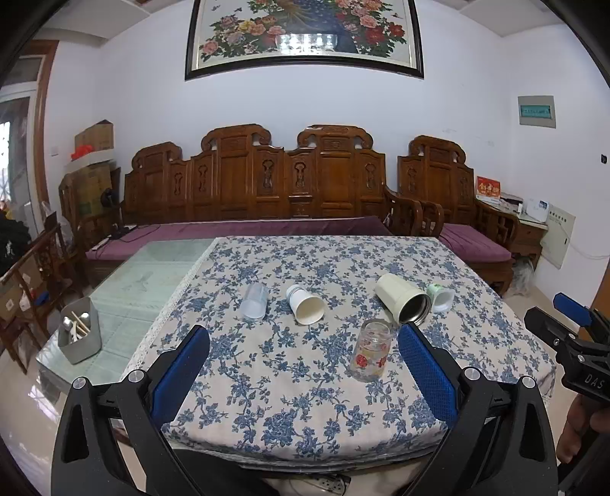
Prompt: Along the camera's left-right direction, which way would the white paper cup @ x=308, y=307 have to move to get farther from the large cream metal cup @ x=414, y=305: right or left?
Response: Left.

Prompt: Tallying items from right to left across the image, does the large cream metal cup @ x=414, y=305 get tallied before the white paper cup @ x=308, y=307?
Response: Yes.

